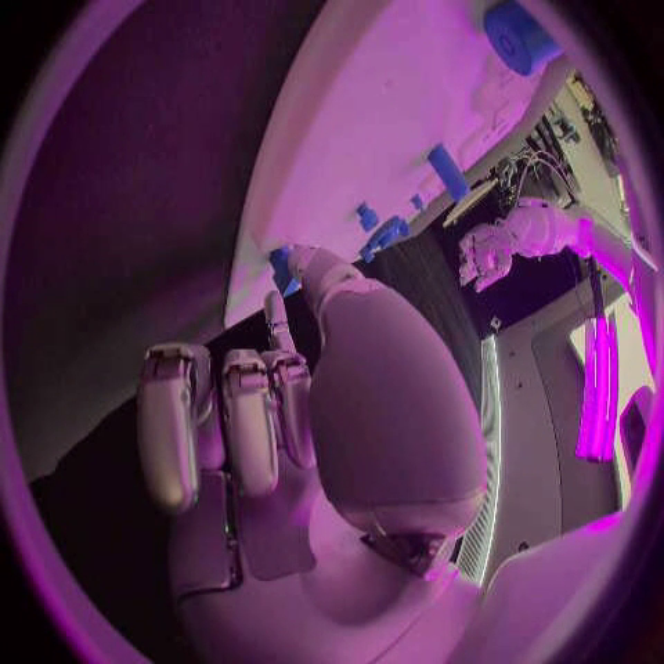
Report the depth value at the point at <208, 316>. Approximately 13.9 cm.
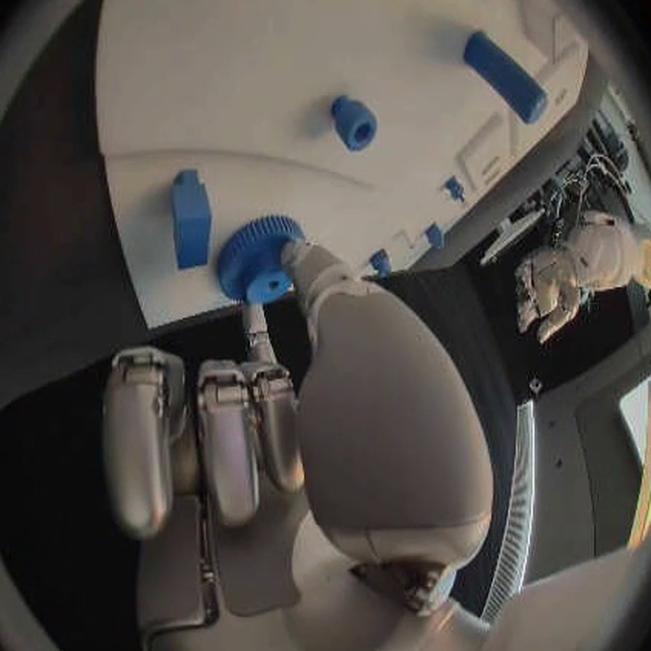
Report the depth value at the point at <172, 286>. Approximately 10.3 cm.
